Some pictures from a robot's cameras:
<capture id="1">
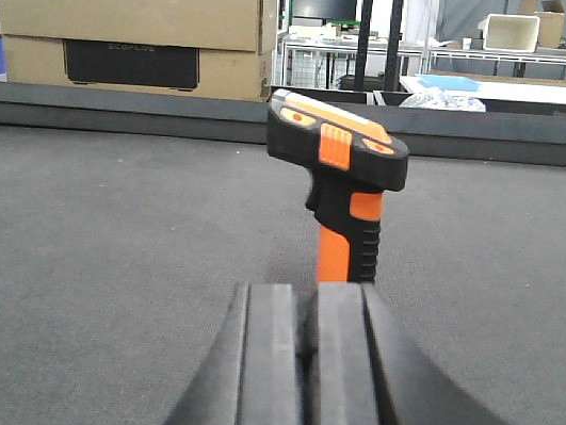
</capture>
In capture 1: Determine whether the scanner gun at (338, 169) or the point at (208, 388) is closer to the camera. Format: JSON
{"result": "point at (208, 388)"}
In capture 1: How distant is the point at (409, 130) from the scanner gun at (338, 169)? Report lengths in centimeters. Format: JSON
{"result_cm": 62.2}
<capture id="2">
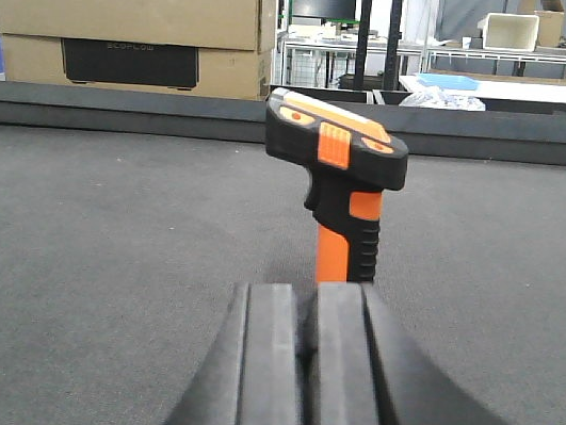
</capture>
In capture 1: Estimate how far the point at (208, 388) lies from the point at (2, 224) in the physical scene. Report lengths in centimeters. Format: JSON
{"result_cm": 56.6}
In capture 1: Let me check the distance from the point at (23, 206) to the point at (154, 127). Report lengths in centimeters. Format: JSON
{"result_cm": 37.0}
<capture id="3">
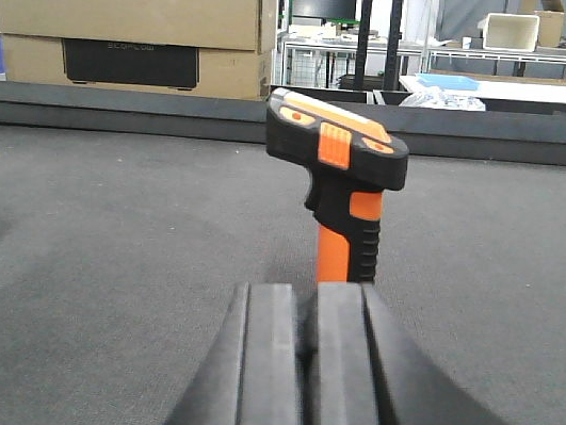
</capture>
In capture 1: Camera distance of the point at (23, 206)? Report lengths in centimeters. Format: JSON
{"result_cm": 62.1}
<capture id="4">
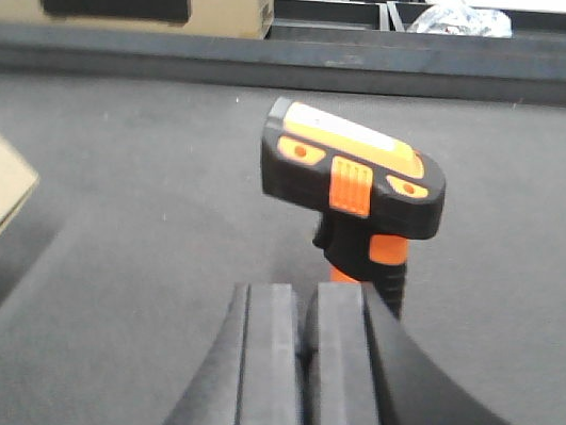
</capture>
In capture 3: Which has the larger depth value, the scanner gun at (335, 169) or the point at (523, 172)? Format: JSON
{"result": "point at (523, 172)"}
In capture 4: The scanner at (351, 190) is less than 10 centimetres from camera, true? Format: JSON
{"result": false}
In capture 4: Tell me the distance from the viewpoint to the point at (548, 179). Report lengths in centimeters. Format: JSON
{"result_cm": 59.5}
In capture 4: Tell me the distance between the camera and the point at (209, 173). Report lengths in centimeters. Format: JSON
{"result_cm": 58.9}
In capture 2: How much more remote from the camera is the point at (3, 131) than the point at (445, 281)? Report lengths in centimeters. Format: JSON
{"result_cm": 43.9}
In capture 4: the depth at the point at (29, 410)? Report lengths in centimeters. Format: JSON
{"result_cm": 33.2}
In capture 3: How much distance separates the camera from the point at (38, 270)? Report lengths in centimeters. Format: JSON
{"result_cm": 47.8}
